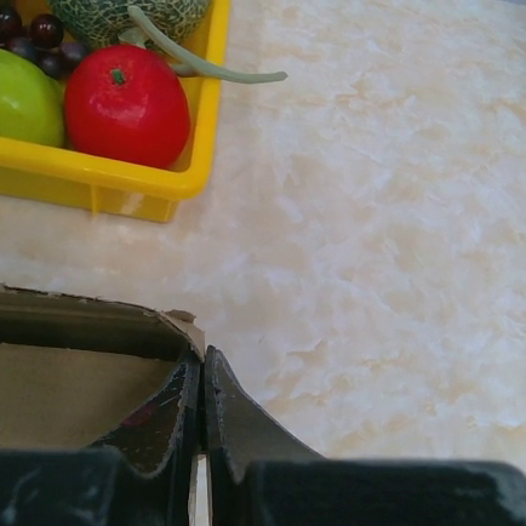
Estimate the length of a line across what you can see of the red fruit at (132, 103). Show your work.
Real size ≈ 7.3 cm
Edges: (65, 90), (188, 115)
Size in pixels = √((188 − 65)² + (115 − 90)²) = 126 px
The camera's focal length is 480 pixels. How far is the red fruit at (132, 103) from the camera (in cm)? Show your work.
Distance from the camera = focal length × real size ÷ size in pixels = 480 × 7.3 ÷ 126 = 27.8 cm
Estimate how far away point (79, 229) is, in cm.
30.5
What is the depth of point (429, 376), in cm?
31.2
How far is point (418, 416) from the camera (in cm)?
30.0
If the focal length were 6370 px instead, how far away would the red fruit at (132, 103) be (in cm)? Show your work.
Distance from the camera = focal length × real size ÷ size in pixels = 6370 × 7.3 ÷ 126 = 369.1 cm
